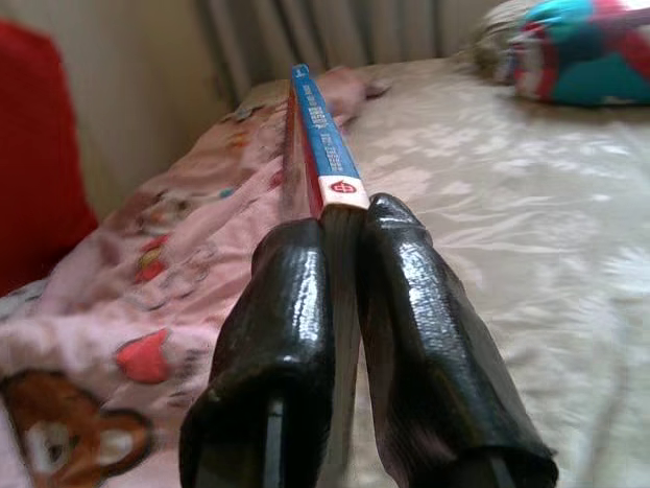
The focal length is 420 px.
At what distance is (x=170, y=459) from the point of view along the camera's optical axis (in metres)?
0.44

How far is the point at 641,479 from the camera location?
0.36m

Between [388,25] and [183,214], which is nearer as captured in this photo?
[183,214]

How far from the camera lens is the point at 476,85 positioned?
1053 mm

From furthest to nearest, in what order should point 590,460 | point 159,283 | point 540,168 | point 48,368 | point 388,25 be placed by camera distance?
point 388,25
point 540,168
point 159,283
point 48,368
point 590,460

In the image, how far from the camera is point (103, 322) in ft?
1.62

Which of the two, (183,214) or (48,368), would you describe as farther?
(183,214)

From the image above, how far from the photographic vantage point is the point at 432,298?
62 millimetres

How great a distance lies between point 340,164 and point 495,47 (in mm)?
1090

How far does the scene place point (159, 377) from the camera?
1.479ft

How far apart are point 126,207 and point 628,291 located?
0.88m

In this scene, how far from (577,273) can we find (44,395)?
2.160ft

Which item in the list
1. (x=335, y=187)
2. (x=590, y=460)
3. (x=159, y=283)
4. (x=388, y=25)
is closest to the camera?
(x=335, y=187)

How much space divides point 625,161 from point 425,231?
804 mm

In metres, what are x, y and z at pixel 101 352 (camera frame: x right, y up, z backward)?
(-0.245, -0.119, -0.452)

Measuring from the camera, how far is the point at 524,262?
0.57 m

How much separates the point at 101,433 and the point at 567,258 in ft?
2.01

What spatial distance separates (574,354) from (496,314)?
9.4 centimetres

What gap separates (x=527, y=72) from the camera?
0.89 meters

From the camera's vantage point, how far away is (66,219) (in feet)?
2.62

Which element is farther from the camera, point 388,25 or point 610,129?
point 388,25

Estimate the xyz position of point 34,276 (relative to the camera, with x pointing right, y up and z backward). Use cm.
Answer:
(-54.0, -6.0, -76.5)

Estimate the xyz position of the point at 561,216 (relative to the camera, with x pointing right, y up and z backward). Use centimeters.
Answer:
(36.0, 4.1, -62.9)
